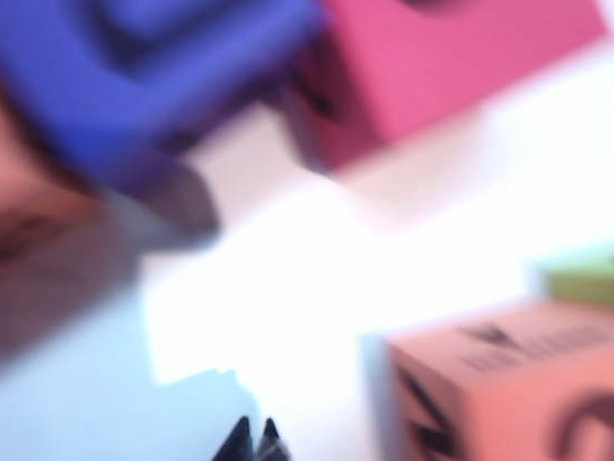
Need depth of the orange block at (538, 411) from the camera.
0.092 m
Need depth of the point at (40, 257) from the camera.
0.127 m
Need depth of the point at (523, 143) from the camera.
0.147 m
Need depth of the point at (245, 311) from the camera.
0.134 m
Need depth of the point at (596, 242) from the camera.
0.150 m
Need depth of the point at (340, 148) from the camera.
0.116 m
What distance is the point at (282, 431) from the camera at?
0.135 m
